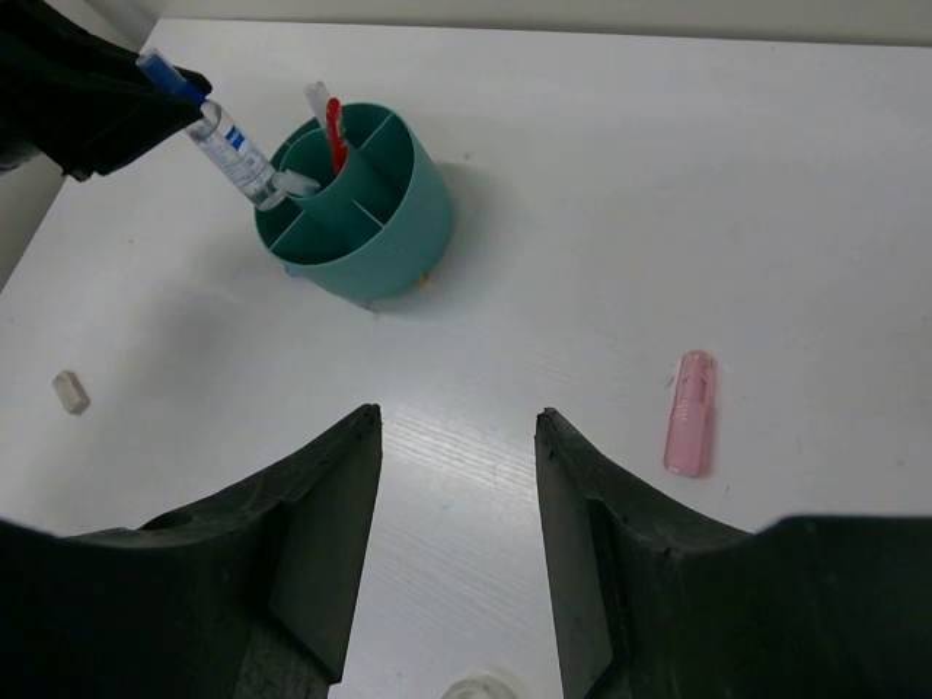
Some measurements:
Query: is the gripper right of the pink eraser
Result: no
Query: How far away does the pink eraser sit from the point where this was shot? Answer in a sentence.
Result: The pink eraser is at a depth of 38.4 cm.
